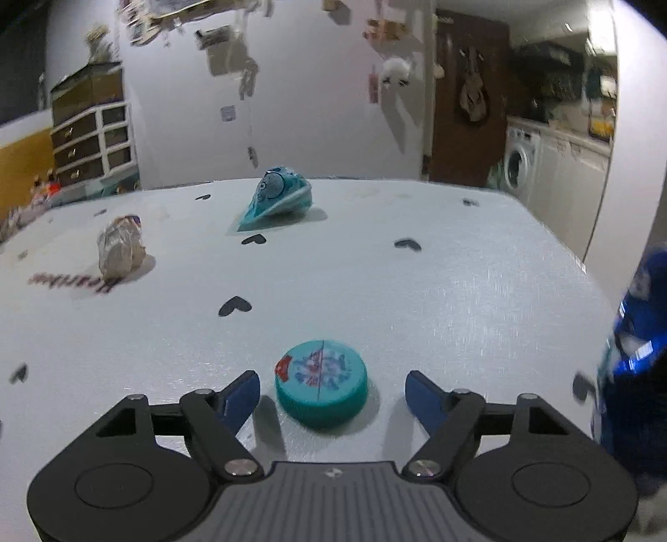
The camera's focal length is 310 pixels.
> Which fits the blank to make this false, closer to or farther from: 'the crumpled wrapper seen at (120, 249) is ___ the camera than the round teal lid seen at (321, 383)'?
closer to
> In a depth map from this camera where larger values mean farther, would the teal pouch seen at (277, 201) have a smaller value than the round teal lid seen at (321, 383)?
no
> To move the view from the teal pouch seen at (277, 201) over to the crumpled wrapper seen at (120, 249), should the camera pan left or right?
left
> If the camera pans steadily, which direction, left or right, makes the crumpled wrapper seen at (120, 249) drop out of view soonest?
right
